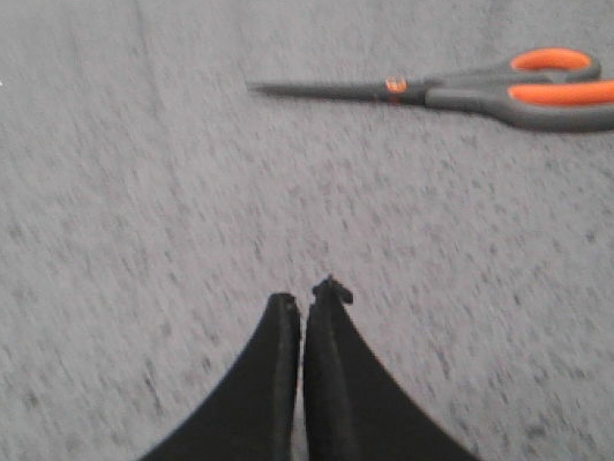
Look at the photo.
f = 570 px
Q: Is the gripper to the left of the scissors at column 548, row 88 in the image? Return JSON.
A: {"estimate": true}
Q: Moving forward 80 millimetres along where it's aimed, does the hand stay short of the scissors at column 548, row 88? Return JSON.
A: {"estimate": true}
Q: Up or down in the image to point at the scissors at column 548, row 88? Return JSON.
A: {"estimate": "up"}
